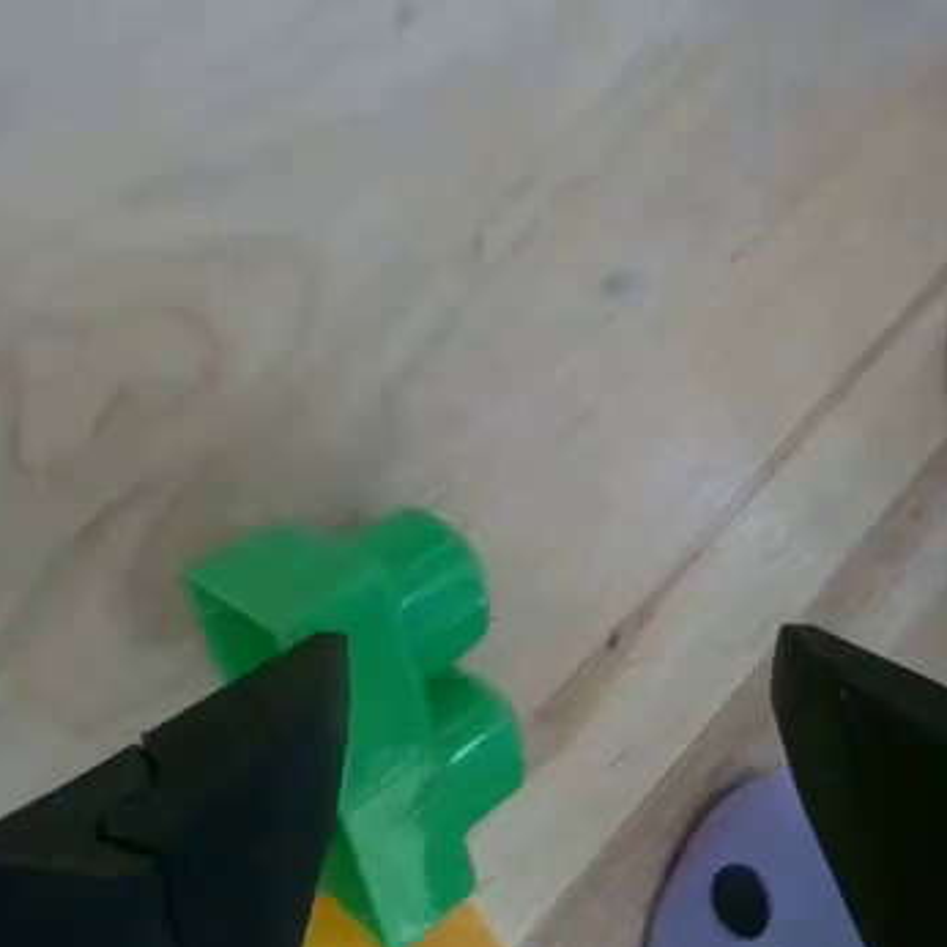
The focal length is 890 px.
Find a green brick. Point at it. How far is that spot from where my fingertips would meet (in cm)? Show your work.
Where the fingertips would meet: pixel (556, 656), depth ~ 11.0 cm
Green brick: pixel (373, 699), depth ~ 12.2 cm
Forward = object depth - fingertip depth = 12.2 - 11.0 = 1.2 cm
Right of the fingertips ~ -2.4 cm
Down from the fingertips ~ 0.8 cm
Total distance = sqrt(forward**2 + right**2 + down**2) = sqrt(1.2**2 + (-2.4)**2 + 0.8**2) = 2.8 cm
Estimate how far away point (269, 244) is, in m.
0.131
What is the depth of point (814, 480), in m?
0.219
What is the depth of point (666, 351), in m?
0.181
